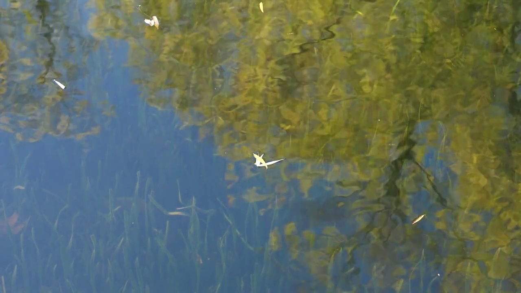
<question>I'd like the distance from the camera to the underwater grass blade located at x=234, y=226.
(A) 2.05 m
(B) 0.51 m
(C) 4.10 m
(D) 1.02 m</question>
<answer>A</answer>
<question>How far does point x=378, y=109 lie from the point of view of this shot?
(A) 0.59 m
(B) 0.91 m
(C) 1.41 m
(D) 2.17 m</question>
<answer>D</answer>
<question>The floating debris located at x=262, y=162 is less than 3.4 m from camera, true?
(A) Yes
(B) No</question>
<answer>A</answer>
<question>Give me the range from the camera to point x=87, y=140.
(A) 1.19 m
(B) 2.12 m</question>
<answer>B</answer>
